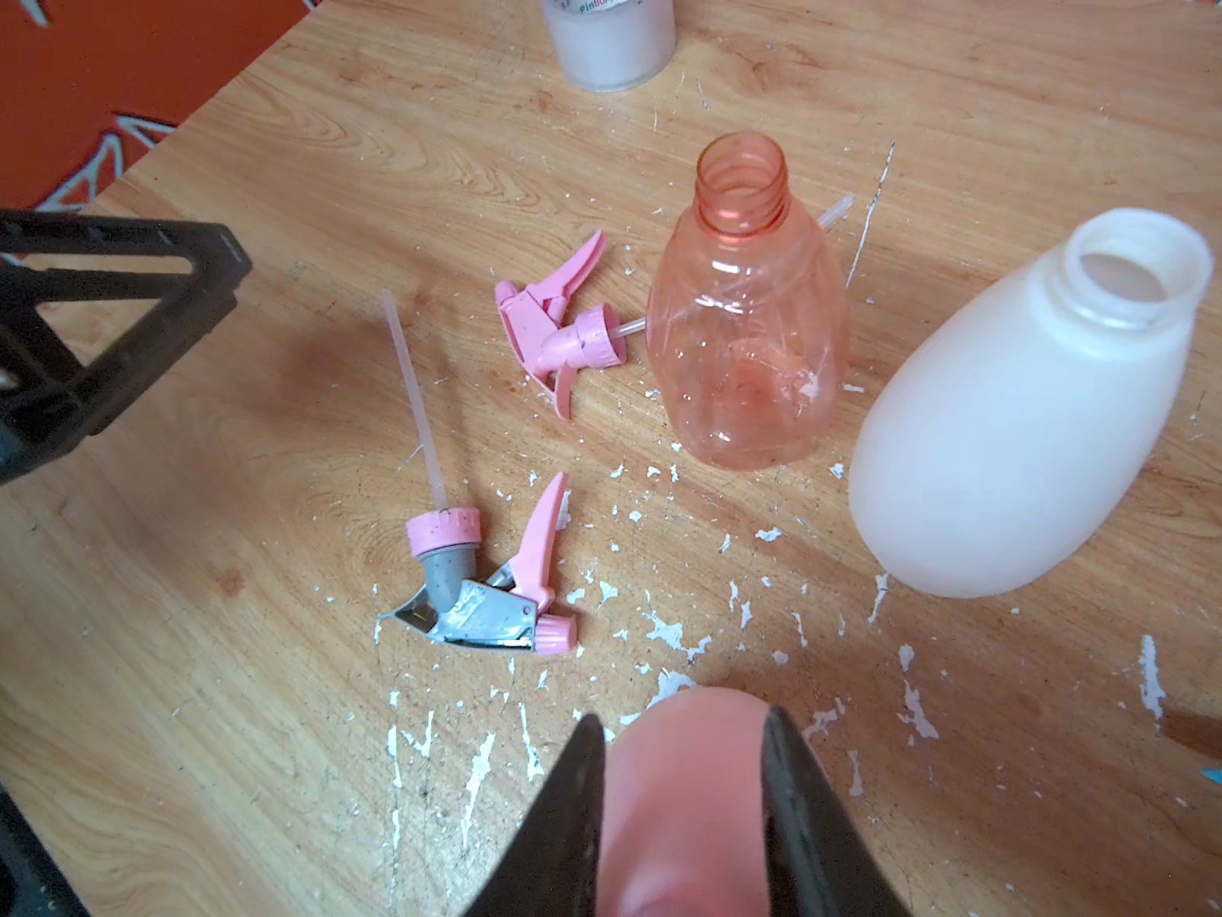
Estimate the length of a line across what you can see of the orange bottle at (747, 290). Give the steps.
Actual span: about 12.6 cm
Opposite edges: (747, 131), (747, 469)
Span in the image = 469 - 131 = 338 px
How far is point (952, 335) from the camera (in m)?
0.145
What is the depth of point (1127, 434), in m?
0.123
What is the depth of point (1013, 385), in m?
0.124
